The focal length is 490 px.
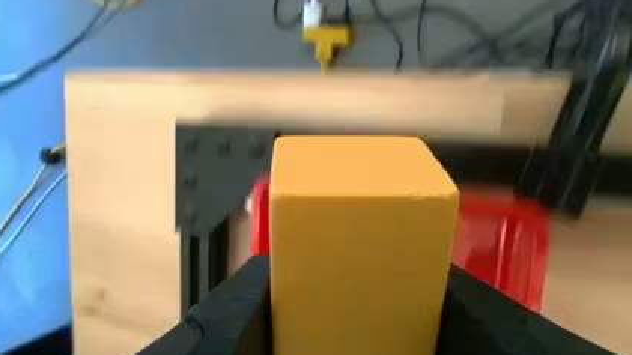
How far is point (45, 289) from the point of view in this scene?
155.0 cm

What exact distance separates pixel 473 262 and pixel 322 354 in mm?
150

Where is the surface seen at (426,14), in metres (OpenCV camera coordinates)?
(0.204, -0.302, 0.918)

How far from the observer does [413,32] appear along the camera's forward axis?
93.3cm

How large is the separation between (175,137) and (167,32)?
107.5cm

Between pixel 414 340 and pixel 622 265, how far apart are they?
16.0 centimetres

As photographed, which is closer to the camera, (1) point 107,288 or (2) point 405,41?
(1) point 107,288

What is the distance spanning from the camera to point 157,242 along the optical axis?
30.1cm

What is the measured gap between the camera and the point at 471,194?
0.203 m

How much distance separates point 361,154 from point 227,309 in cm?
3.7

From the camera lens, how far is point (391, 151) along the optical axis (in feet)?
0.304

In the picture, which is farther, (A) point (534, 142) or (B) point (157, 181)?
(B) point (157, 181)

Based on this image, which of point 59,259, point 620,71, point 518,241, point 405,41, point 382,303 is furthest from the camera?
point 59,259

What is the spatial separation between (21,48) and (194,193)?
5.060 ft

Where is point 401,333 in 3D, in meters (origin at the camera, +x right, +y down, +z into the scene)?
(0.015, 0.027, 0.084)

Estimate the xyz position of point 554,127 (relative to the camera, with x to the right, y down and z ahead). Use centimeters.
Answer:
(9.0, -1.9, 18.8)

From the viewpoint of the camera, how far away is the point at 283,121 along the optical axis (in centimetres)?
25.5

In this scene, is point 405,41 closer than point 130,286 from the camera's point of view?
No

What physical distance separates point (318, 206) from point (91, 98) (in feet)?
0.920

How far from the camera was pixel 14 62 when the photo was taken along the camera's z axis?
1.501 meters

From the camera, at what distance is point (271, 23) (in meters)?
1.107

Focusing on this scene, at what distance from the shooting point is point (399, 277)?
8.0 cm

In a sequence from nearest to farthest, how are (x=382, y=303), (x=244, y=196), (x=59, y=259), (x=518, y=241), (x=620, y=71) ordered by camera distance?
(x=382, y=303) < (x=620, y=71) < (x=518, y=241) < (x=244, y=196) < (x=59, y=259)
